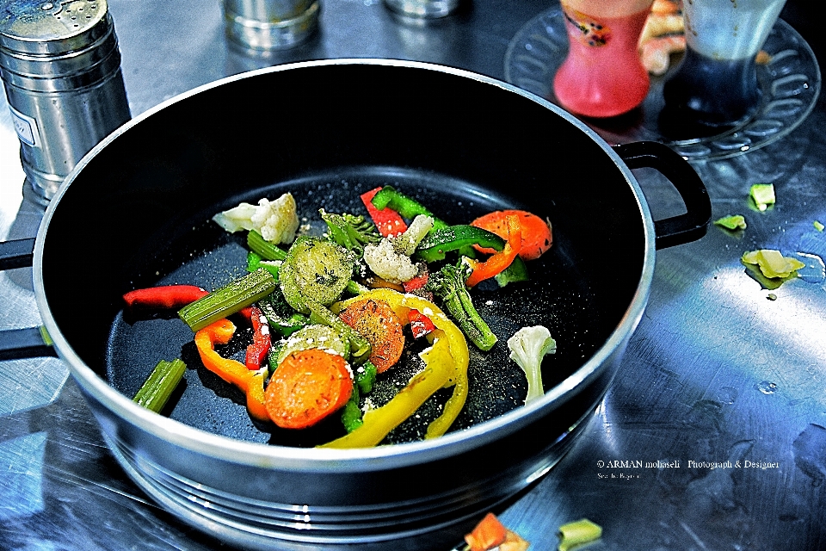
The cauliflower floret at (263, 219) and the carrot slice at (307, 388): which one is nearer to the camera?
carrot slice
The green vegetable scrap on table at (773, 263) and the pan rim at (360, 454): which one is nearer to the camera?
pan rim
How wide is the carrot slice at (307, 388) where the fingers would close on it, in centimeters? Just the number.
4
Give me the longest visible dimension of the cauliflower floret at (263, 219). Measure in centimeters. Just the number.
5
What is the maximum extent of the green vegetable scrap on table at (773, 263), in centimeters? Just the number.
3
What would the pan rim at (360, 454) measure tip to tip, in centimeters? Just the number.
24
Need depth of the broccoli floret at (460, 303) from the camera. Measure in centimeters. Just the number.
68
